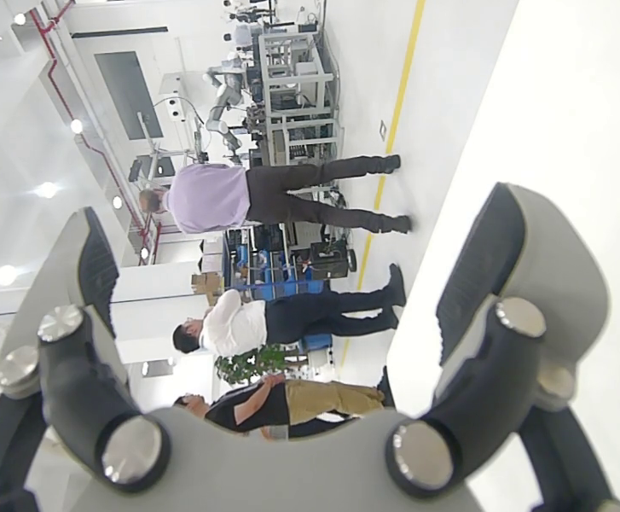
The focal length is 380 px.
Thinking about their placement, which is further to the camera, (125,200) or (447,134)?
(125,200)

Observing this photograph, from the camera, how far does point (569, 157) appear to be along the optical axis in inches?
11.36

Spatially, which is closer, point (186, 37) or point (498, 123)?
point (498, 123)

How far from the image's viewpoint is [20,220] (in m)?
4.222

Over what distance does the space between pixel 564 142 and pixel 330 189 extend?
4.333 m

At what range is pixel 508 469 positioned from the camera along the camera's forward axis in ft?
1.516

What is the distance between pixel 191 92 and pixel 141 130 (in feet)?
3.609

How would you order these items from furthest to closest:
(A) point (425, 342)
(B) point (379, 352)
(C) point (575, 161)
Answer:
1. (B) point (379, 352)
2. (A) point (425, 342)
3. (C) point (575, 161)

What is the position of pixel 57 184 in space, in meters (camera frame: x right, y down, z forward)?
(-3.385, -0.962, 4.720)

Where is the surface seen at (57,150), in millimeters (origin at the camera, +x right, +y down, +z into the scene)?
(-3391, -1414, 4641)

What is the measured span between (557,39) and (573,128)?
68 millimetres

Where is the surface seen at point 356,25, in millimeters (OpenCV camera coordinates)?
(400, -1993, 2973)

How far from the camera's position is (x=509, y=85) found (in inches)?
13.12

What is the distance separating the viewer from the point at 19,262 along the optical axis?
14.289ft

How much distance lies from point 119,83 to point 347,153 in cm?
420.8

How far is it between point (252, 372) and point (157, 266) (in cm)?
226.3

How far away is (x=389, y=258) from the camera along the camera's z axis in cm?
308.4

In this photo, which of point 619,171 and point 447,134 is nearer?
point 619,171

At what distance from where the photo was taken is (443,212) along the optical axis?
1.664 feet

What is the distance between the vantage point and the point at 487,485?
1.684 feet

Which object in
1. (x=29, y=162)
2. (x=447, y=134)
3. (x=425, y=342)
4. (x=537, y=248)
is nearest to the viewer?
(x=537, y=248)

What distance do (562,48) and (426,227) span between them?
6.829ft

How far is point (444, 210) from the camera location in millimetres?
502
